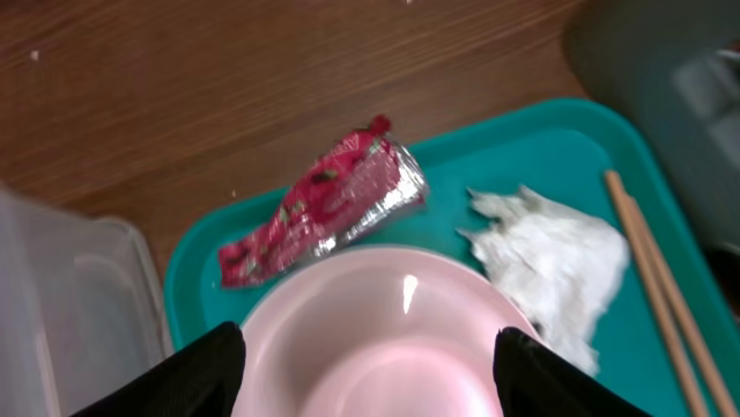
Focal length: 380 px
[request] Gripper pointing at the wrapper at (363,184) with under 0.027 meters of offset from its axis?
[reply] yes
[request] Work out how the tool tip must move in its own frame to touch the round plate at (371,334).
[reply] 1 millimeter right / 89 millimeters down / 94 millimeters forward.
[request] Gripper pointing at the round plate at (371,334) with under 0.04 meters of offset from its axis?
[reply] no
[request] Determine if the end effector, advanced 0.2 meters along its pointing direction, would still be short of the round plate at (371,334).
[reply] no
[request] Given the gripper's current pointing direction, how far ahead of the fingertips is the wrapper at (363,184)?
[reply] Roughly 133 millimeters.
